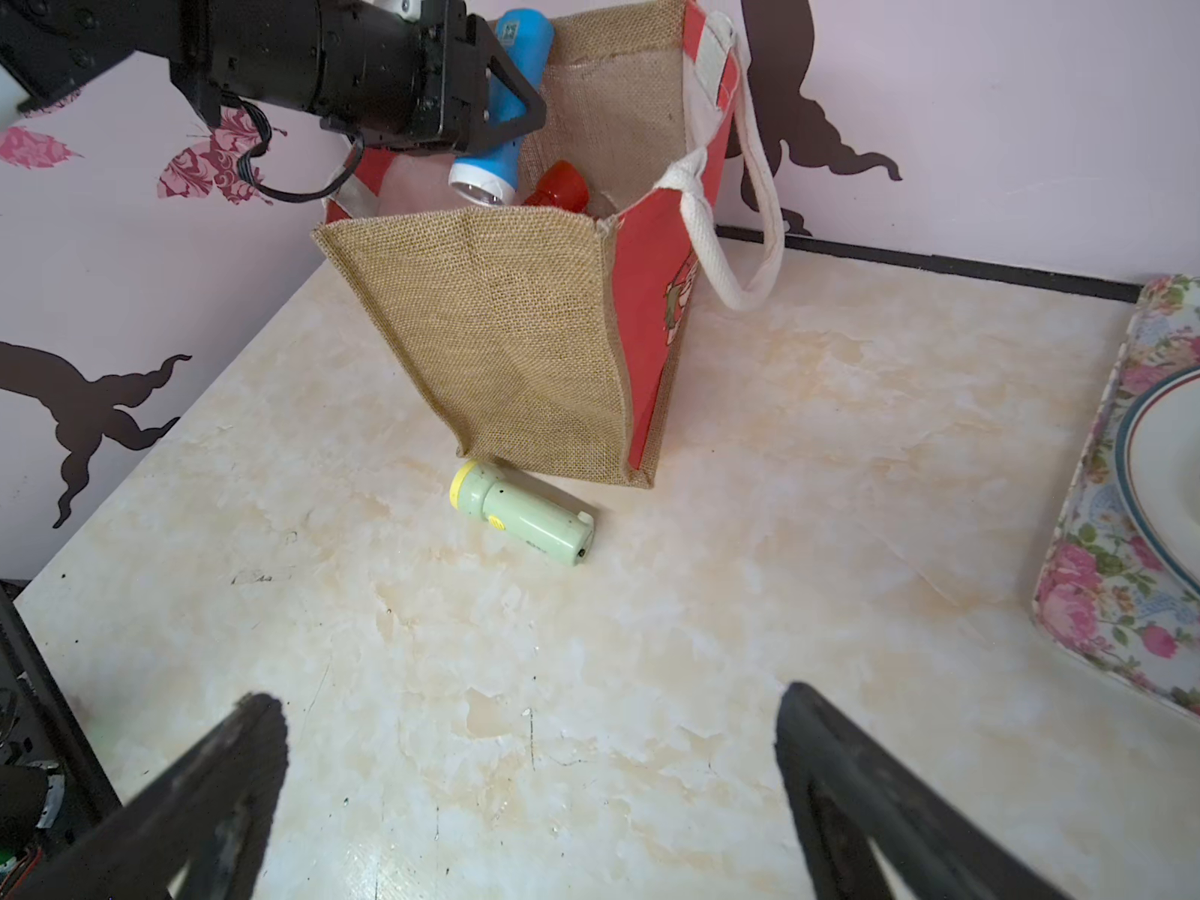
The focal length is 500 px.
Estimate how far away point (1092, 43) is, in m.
0.34
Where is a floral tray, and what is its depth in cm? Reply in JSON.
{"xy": [1090, 593], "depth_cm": 30.2}
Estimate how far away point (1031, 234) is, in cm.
43.2
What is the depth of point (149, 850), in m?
0.06
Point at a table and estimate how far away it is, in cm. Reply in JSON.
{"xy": [763, 546], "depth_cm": 37.2}
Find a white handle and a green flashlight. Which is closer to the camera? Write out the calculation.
White handle: pixel (691, 205), depth ≈ 24.6 cm
Green flashlight: pixel (523, 518), depth ≈ 40.0 cm
Depths: 24.6 < 40.0
Closer: white handle
